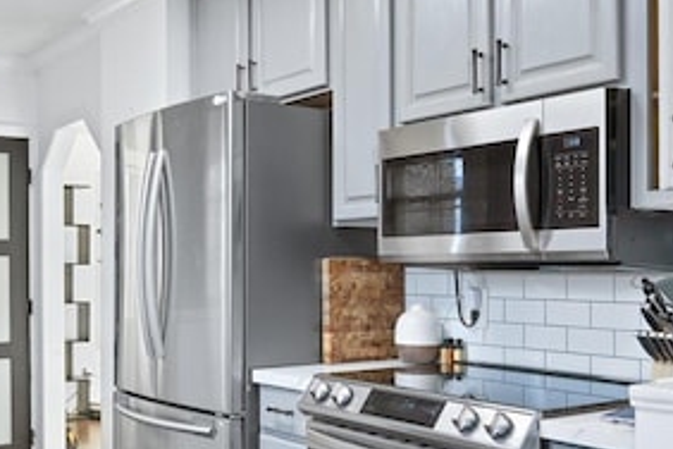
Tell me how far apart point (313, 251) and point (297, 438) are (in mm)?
680

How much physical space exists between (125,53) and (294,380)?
2068mm

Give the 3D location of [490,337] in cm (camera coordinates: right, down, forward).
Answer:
(50, 38, 322)

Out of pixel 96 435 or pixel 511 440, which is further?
pixel 96 435

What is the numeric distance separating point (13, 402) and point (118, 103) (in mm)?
2123

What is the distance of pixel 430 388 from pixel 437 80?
0.92 meters

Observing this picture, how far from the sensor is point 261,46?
3639 mm

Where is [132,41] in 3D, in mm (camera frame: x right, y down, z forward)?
(-934, -836, 4257)

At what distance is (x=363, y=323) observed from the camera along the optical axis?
3.42 metres

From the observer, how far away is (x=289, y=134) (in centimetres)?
326

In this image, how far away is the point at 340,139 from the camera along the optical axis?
328 centimetres

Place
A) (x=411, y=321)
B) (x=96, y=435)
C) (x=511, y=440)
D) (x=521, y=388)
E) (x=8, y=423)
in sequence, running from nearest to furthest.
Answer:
(x=511, y=440)
(x=521, y=388)
(x=411, y=321)
(x=8, y=423)
(x=96, y=435)

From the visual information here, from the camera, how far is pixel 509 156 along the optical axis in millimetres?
2609

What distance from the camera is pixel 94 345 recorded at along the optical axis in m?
7.55

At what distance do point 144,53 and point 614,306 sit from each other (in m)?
2.32

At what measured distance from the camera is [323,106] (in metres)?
3.57

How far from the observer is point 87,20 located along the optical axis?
15.2 ft

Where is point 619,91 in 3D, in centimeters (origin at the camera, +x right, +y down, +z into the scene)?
(67, -32, 241)

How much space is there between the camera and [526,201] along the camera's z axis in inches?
98.7

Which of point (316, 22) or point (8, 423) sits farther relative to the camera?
point (8, 423)

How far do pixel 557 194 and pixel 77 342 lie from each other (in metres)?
5.68

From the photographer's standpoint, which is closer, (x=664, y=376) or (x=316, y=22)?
(x=664, y=376)

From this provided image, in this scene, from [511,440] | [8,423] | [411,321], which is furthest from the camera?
[8,423]
